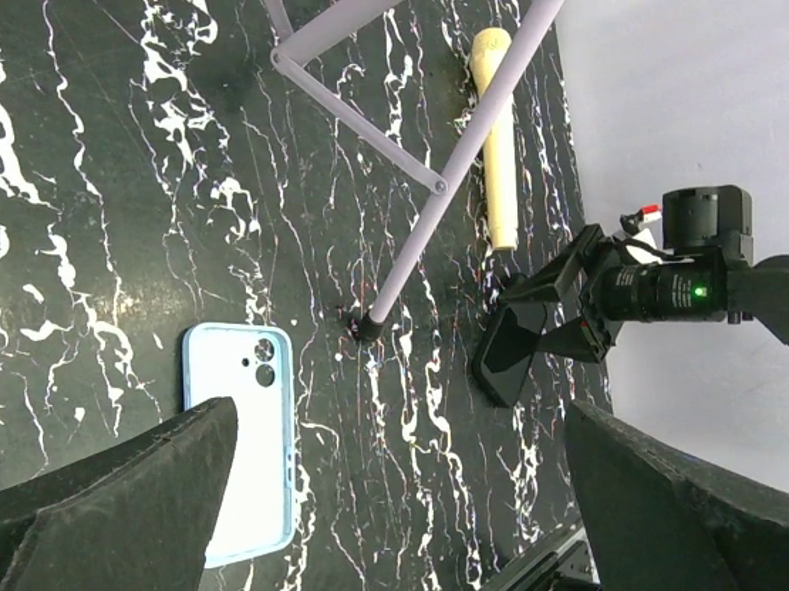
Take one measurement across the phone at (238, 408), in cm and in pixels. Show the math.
True size ≈ 15.3 cm
Edge pixels: (236, 325), (243, 559)
Size in the image = √((243 - 236)² + (559 - 325)²) = 234 px
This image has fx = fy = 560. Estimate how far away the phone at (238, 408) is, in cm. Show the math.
Depth = focal length × true size / size in the image = 560 × 15.3 / 234 = 36.6 cm
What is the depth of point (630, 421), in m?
0.822
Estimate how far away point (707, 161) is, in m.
0.719
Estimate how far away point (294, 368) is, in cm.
40.6
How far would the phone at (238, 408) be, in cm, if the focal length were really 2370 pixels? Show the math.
Depth = focal length × true size / size in the image = 2370 × 15.3 / 234 = 155.0 cm
